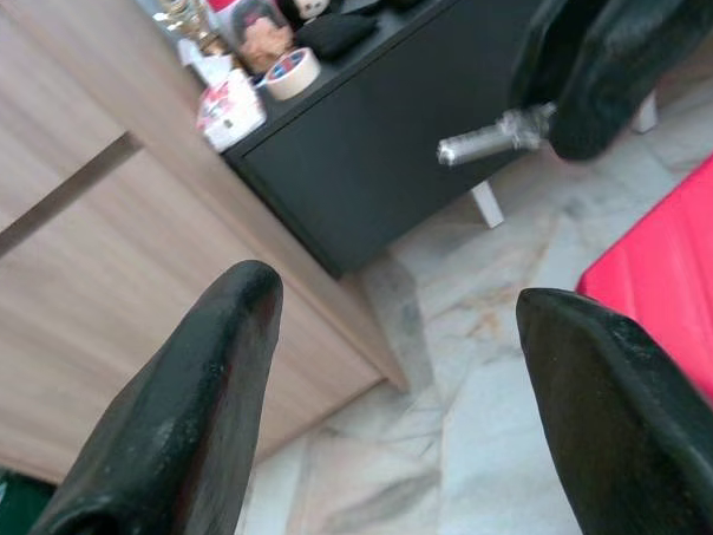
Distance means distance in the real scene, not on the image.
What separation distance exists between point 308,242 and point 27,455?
0.597 metres

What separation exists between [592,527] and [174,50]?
104.0cm

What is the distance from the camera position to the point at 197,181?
0.620 meters

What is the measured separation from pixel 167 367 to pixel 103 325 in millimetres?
715

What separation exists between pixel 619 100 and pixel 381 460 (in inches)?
35.23

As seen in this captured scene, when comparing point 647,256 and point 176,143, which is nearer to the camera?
point 647,256

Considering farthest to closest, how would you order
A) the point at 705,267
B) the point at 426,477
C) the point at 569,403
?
the point at 426,477 → the point at 705,267 → the point at 569,403

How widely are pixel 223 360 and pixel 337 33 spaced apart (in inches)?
33.11

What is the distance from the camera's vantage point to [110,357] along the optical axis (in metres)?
0.726

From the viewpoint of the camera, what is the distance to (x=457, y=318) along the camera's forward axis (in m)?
1.035

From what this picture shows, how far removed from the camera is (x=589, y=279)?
430mm

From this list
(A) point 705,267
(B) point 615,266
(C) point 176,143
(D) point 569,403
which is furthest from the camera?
(C) point 176,143

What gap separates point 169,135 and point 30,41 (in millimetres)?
183

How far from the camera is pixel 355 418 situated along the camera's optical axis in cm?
101.0

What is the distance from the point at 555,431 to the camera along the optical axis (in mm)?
85

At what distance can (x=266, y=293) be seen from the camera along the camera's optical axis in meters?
0.093

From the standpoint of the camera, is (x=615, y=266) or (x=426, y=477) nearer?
(x=615, y=266)

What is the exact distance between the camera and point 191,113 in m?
0.779

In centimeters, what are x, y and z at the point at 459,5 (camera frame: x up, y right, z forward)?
(41.8, 16.5, 75.2)

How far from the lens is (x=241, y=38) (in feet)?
2.921

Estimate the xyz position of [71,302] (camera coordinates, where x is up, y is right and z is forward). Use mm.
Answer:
(-48, -388, 652)

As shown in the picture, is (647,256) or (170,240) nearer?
(647,256)

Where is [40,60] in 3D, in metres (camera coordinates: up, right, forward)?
(0.208, -0.317, 0.481)
